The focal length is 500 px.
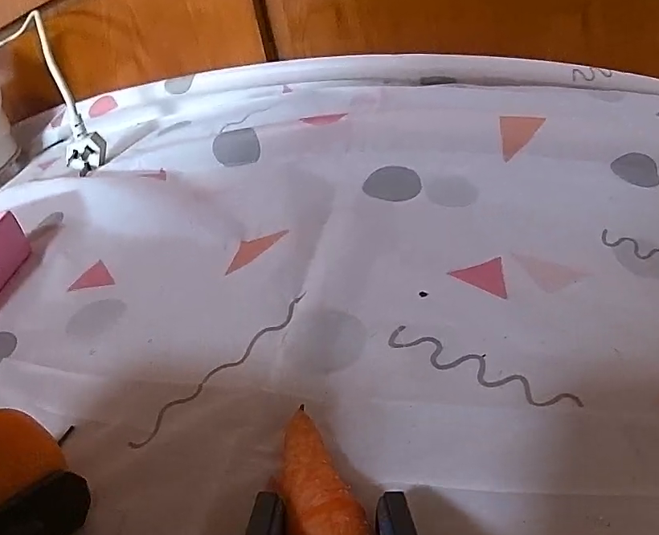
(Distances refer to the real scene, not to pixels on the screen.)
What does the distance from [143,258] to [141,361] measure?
7.4 cm

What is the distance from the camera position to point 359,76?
388mm

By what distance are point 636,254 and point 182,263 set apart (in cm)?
20.6

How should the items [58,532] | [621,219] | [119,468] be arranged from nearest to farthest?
[58,532] < [119,468] < [621,219]

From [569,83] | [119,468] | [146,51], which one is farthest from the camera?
[146,51]

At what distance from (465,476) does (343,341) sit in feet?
0.216

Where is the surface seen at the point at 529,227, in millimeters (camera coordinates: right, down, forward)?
(90, -21, 214)

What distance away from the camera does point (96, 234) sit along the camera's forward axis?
0.844 ft

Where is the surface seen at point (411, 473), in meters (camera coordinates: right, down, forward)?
(0.023, 0.055, 0.124)

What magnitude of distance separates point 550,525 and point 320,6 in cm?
41.0

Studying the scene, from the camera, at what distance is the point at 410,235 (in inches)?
8.60

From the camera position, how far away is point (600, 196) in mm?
228

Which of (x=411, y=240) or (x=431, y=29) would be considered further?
(x=431, y=29)

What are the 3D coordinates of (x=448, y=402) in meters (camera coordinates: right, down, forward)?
(0.036, 0.040, 0.143)

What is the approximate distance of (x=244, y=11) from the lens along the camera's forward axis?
0.400 metres

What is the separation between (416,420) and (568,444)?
0.152ft

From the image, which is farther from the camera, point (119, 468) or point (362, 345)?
point (362, 345)

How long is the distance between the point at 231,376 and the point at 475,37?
344mm

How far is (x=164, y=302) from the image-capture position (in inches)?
7.94

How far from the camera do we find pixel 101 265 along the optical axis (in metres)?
0.233

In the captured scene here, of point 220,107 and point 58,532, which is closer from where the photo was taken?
point 58,532

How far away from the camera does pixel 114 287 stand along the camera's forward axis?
0.216 meters

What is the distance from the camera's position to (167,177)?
0.296m
